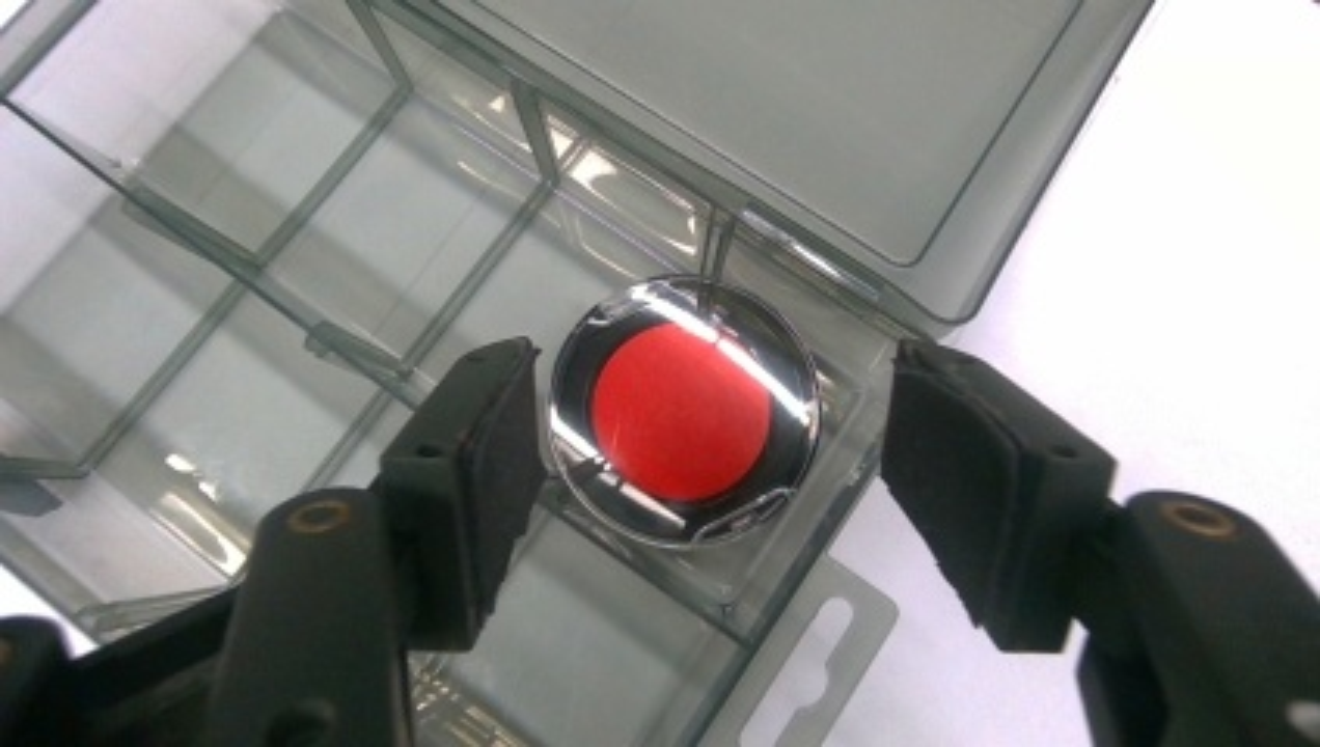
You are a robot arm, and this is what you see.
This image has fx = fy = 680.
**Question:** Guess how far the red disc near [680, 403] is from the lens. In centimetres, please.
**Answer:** roughly 15.2 centimetres

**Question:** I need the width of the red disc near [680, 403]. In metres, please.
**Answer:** roughly 0.036 metres

